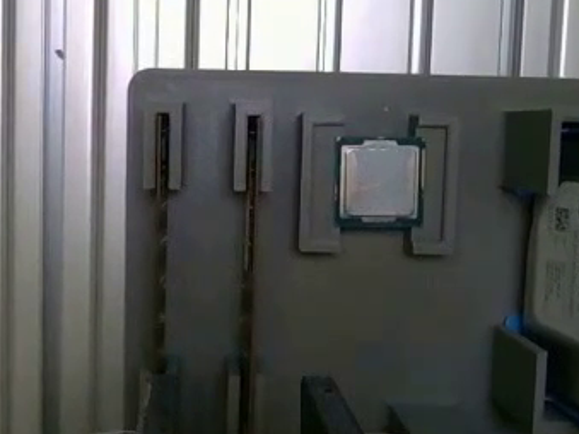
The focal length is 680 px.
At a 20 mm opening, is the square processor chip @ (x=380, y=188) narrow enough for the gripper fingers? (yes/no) no
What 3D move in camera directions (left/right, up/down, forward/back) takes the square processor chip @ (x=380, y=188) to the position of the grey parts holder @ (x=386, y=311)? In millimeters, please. 7 mm right, then 53 mm down, then 14 mm forward
